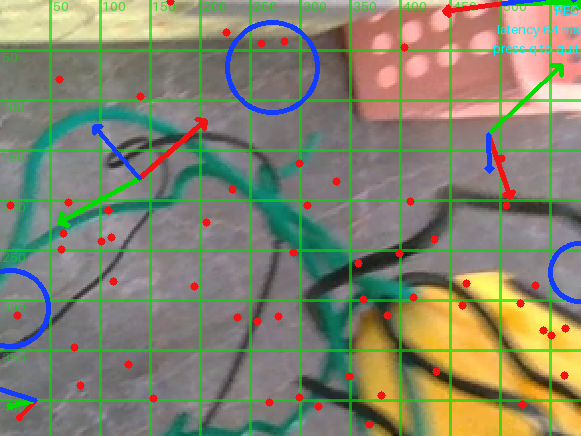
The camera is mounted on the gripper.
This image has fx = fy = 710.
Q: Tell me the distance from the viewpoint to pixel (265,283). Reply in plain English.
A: 289 mm.
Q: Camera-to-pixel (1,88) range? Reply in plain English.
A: It's about 218 mm away.
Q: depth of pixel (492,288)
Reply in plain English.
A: Around 159 mm.
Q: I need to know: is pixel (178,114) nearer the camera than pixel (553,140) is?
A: Yes
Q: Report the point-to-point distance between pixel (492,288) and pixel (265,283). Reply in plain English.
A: I get 141 mm.
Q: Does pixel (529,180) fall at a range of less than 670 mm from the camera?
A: Yes
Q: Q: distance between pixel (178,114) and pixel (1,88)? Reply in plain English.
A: Close to 70 mm.
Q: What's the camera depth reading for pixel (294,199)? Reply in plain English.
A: About 306 mm.
